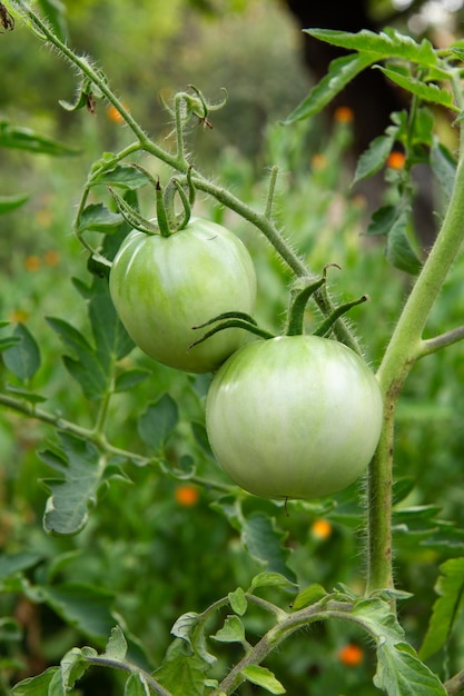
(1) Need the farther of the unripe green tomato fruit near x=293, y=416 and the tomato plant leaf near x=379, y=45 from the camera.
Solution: The farther one is the tomato plant leaf.
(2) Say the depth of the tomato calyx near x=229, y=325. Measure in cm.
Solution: Its depth is about 45.8 cm.
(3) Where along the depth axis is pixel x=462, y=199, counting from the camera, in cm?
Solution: Estimated at 50.4 cm.
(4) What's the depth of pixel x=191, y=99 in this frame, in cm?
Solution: Close to 48.6 cm.
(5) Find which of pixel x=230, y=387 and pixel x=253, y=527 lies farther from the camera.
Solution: I'd go with pixel x=253, y=527.
